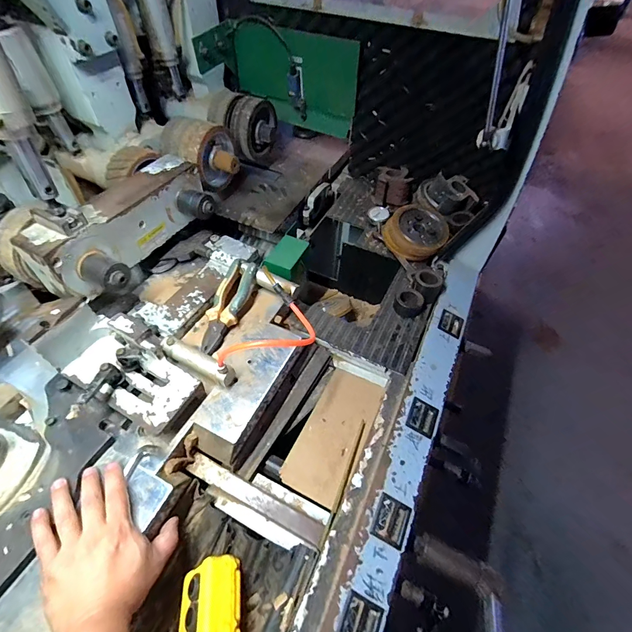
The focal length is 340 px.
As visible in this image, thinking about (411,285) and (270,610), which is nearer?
(270,610)

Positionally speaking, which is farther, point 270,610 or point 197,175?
point 197,175

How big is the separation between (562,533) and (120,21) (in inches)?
71.13

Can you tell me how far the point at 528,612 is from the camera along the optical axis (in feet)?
3.484

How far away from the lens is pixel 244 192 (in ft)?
2.845

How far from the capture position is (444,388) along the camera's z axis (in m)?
0.607

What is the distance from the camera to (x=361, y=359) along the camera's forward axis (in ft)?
2.101

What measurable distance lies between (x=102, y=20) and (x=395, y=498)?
0.899 metres

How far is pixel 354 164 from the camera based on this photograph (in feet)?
3.201

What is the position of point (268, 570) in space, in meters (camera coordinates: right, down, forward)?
(-0.065, 0.345, 0.466)

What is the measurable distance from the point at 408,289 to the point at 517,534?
1036mm

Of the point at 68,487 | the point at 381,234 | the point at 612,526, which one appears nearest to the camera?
the point at 68,487

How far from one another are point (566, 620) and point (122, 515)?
1.363 meters

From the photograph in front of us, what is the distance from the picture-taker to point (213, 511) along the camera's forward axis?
498mm

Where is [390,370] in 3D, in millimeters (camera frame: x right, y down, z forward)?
(137, 100, 631)

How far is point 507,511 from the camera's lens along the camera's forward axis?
3.952 feet

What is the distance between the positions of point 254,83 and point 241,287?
2.161ft

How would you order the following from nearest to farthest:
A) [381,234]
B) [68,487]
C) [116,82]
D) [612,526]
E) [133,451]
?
[68,487] → [133,451] → [116,82] → [381,234] → [612,526]

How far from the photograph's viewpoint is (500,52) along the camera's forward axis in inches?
17.40

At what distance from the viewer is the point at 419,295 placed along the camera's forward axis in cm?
71.2

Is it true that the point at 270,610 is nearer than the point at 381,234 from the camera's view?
Yes

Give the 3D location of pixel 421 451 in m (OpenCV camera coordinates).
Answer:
(0.166, 0.213, 0.541)

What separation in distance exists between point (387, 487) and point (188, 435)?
30.0 centimetres
